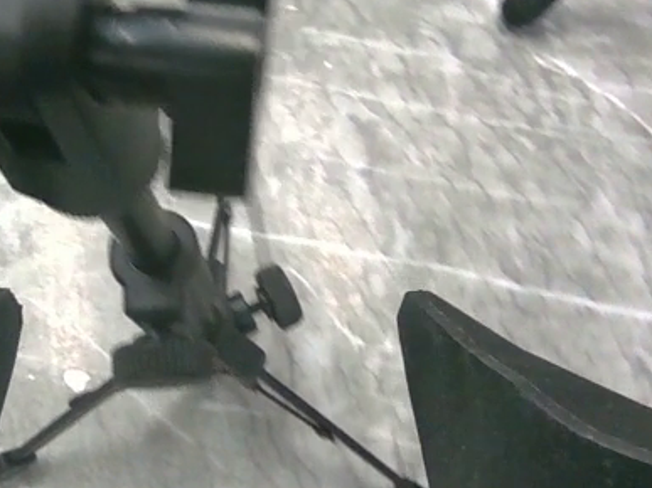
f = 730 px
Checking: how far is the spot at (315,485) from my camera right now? Around 29.4 centimeters.
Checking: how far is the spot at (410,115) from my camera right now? Around 34.3 centimeters.
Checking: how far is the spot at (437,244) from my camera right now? Around 32.5 centimeters.
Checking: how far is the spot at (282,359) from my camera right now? Around 30.7 centimeters.
